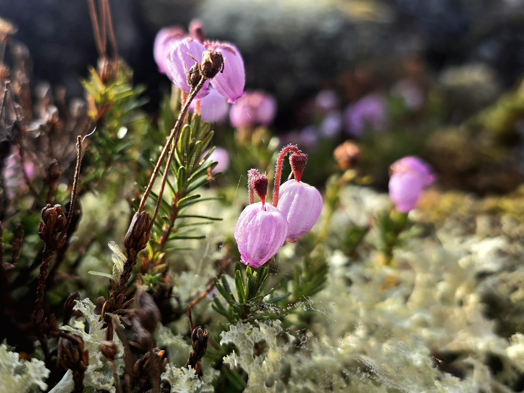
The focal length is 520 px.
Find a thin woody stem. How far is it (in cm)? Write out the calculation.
Pixel: (50, 253)
Edges: (34, 319), (80, 135)
Size in the image = √((80 - 34)² + (319 - 135)²) = 190 px
Actual size ≈ 2.7 cm
Depth = focal length · actual size / size in the image = 520 · 2.7 / 190 = 7.4 cm
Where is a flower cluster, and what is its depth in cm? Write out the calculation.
Pixel: (276, 215)
Edges: (247, 263), (306, 156)
Size in the image = √((306 - 247)² + (263 - 156)²) = 122 px
Actual size ≈ 1.7 cm
Depth = focal length · actual size / size in the image = 520 · 1.7 / 122 = 7.2 cm
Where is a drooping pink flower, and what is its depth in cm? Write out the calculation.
Pixel: (259, 226)
Edges: (258, 266), (261, 174)
Size in the image = √((261 - 258)² + (266 - 174)²) = 92 px
Actual size ≈ 1.3 cm
Depth = focal length · actual size / size in the image = 520 · 1.3 / 92 = 7.3 cm
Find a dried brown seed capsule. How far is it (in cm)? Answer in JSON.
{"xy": [148, 312], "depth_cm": 6.2}
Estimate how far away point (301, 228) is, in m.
0.075
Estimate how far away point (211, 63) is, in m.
0.066
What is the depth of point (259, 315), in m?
0.079
